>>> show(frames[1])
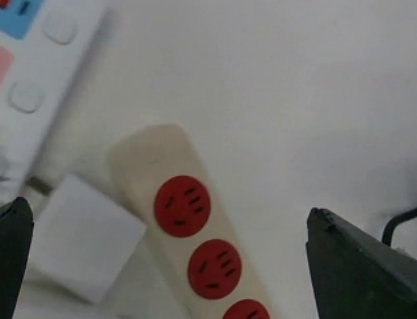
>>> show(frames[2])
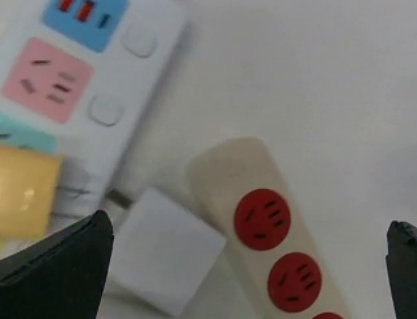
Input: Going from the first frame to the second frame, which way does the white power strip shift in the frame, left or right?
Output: right
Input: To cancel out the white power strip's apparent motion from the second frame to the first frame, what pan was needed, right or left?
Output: left
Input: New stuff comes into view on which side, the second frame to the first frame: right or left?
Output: right
